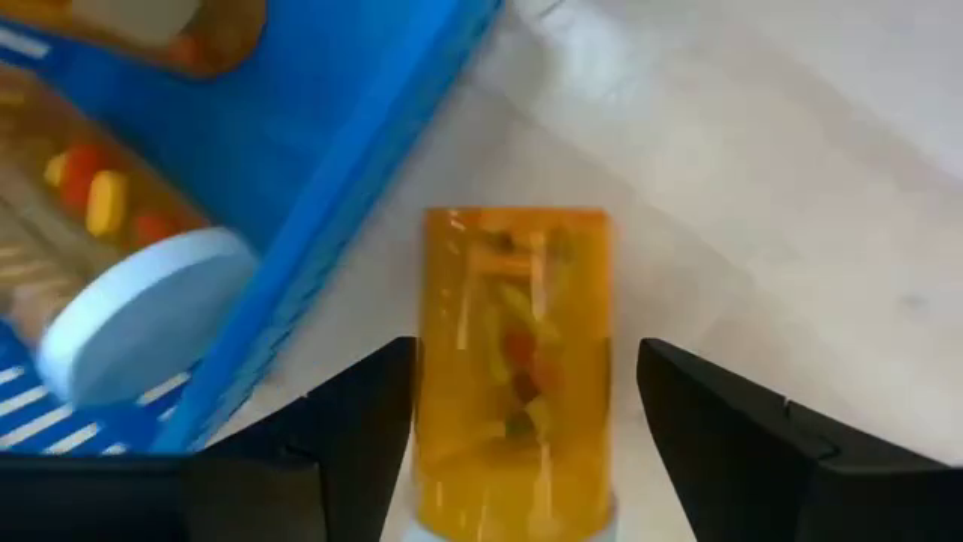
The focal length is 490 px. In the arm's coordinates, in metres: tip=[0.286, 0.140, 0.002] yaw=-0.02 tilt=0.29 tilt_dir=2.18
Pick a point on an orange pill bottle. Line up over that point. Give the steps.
Orange pill bottle: pixel (513, 452)
Where the gripper would land: (529, 355)
Offset right in the image ≈ -0.002 m
Offset up in the image ≈ -0.014 m
Image right, in the arm's axes = (cos(yaw), sin(yaw)) = (cos(-0.02), sin(-0.02)) = (1.000, -0.020)
Image up, in the arm's axes = (-sin(yaw), cos(yaw)) = (0.020, 1.000)
Move = offset right · image right + offset up · image up = -0.002 · (1.000, -0.020) + (-0.014) · (0.020, 1.000) = (-0.002, -0.014) m
New position = tip + move = (0.286, 0.140) + (-0.002, -0.014) = (0.284, 0.126) m
Distance to move = √((-0.002)² + (-0.014)²) = 0.014 m
Lined up to begin with (within 0.02 m)? 0.014 < 0.02, so yes
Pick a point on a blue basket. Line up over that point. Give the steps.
Blue basket: pixel (279, 140)
Where the gripper would land: (529, 355)
Offset right in the image ≈ -0.067 m
Offset up in the image ≈ 0.051 m
Image right, in the arm's axes = (cos(yaw), sin(yaw)) = (cos(-0.02), sin(-0.02)) = (1.000, -0.020)
Image up, in the arm's axes = (-sin(yaw), cos(yaw)) = (0.020, 1.000)
Move = offset right · image right + offset up · image up = -0.067 · (1.000, -0.020) + 0.051 · (0.020, 1.000) = (-0.066, 0.052) m
New position = tip + move = (0.286, 0.140) + (-0.066, 0.052) = (0.220, 0.192) m
Distance to move = √((-0.066)² + 0.052²) = 0.084 m
Lined up to begin with (within 0.02 m)? 0.084 ≥ 0.02, so no
